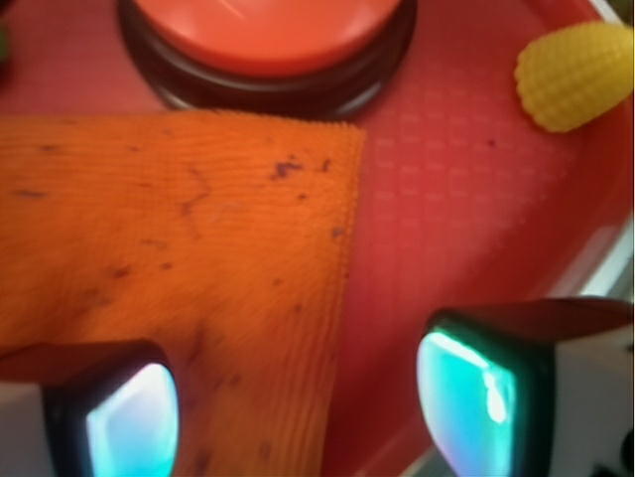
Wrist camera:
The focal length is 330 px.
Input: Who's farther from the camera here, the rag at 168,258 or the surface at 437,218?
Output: the surface at 437,218
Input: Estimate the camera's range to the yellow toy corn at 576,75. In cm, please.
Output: roughly 8.6 cm
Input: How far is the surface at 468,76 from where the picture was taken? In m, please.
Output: roughly 0.104 m
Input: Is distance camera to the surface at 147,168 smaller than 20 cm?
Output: yes
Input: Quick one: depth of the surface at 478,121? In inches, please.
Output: roughly 4.1 in
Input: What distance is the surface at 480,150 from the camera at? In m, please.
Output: roughly 0.104 m
